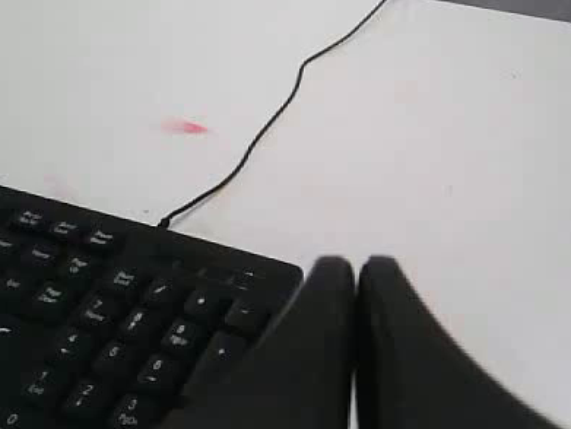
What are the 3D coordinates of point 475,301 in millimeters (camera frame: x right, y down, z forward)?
(98, 45, 370)

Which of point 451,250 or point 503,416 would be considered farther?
point 451,250

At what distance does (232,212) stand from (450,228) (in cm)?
12.5

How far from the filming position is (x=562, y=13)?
1149mm

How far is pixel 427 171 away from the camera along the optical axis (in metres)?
0.451

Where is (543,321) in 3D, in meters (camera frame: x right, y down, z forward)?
(0.130, 0.054, 0.362)

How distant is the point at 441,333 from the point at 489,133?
1.395 ft

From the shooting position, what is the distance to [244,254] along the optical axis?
34.7 centimetres

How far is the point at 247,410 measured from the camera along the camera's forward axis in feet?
0.236

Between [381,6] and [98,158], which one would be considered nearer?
[98,158]

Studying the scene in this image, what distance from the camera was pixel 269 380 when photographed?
7.9 cm

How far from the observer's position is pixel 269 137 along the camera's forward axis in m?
0.470

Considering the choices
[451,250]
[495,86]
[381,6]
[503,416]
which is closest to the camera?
[503,416]

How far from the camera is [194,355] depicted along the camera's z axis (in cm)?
30.1

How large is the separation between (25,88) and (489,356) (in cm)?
35.0

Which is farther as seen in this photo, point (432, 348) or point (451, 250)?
point (451, 250)

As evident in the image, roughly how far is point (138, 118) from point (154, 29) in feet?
0.434

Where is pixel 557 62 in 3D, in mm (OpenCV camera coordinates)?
(227, -127, 578)

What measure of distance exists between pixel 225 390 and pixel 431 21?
599mm

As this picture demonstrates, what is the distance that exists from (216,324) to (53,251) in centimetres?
8.4

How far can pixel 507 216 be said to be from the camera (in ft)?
1.383

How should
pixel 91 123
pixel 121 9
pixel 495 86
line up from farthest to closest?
pixel 121 9, pixel 495 86, pixel 91 123

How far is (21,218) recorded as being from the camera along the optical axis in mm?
353
